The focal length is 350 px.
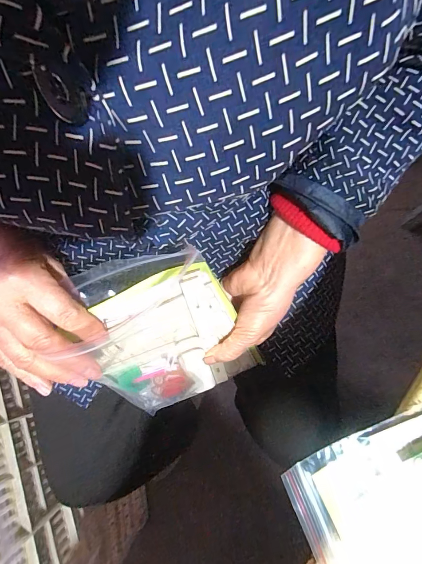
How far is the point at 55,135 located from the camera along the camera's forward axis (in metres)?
0.150

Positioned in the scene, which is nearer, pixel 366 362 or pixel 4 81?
pixel 4 81

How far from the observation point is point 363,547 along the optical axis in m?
0.190

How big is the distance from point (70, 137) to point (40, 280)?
0.123 metres

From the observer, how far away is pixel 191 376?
375 mm

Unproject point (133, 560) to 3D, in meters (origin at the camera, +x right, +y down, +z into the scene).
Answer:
(-0.187, 0.673, 0.835)

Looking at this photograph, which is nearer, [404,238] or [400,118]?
[400,118]

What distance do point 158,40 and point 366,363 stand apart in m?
1.001

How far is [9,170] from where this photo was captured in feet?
0.502

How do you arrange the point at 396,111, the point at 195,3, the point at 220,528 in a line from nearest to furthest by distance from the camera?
the point at 195,3, the point at 396,111, the point at 220,528

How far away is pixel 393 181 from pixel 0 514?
528 mm

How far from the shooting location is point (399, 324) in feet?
3.031

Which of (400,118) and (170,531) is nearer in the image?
(400,118)

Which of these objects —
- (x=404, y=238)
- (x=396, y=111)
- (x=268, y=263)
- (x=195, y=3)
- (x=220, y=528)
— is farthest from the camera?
(x=404, y=238)

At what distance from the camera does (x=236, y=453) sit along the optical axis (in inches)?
33.84

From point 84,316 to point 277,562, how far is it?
77.2 cm

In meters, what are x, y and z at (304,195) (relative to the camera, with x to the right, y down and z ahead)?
(0.078, -0.072, 0.288)

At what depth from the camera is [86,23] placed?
0.413 ft

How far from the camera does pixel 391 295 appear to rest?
95.3cm

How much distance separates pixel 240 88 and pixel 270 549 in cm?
90.4

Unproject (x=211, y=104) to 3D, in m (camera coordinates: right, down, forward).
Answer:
(0.000, -0.069, 0.135)

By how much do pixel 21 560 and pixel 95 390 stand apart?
0.200 metres

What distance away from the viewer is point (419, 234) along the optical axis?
902 millimetres
